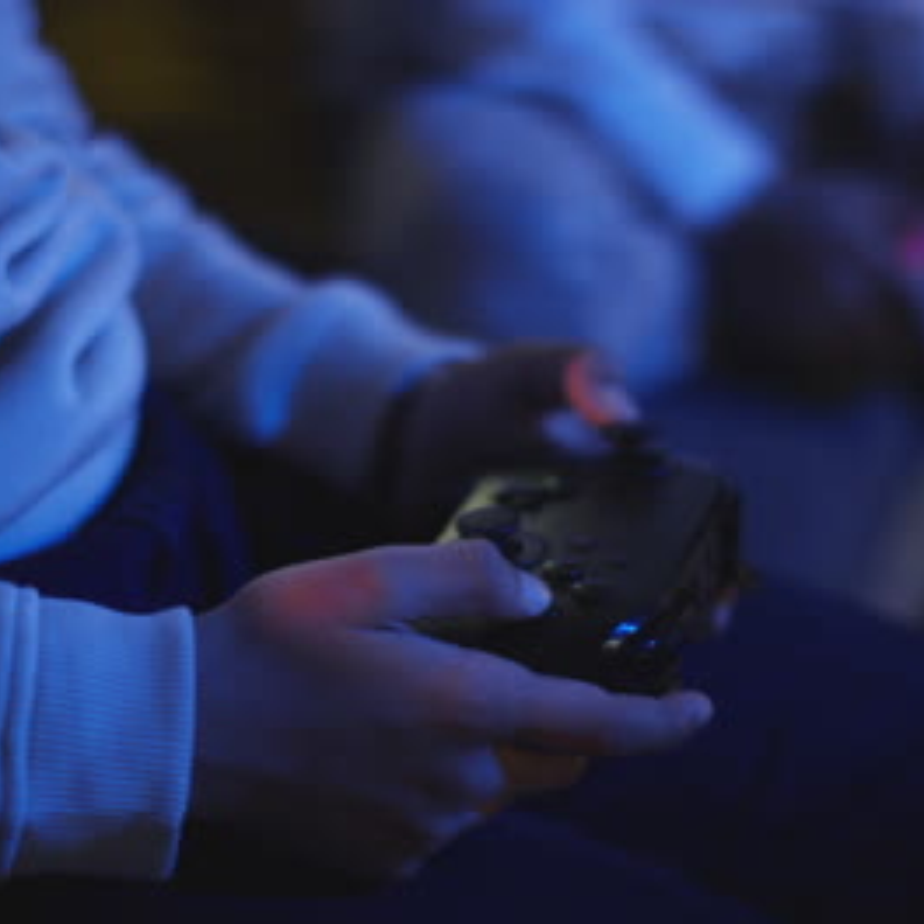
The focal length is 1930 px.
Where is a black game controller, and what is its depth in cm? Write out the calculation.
Position in the image: (607, 565)
Edge pixels: (421, 628), (736, 540)
Size in pixels = sqrt((736 - 421)^2 + (628 - 540)^2) = 327 px
Physical size: about 10.5 cm
Distance from the camera = focal length * physical size / size in pixels = 1930 * 10.5 / 327 = 62.0 cm
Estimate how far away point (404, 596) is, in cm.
53.3
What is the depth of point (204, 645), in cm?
53.3
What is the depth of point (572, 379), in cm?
72.4
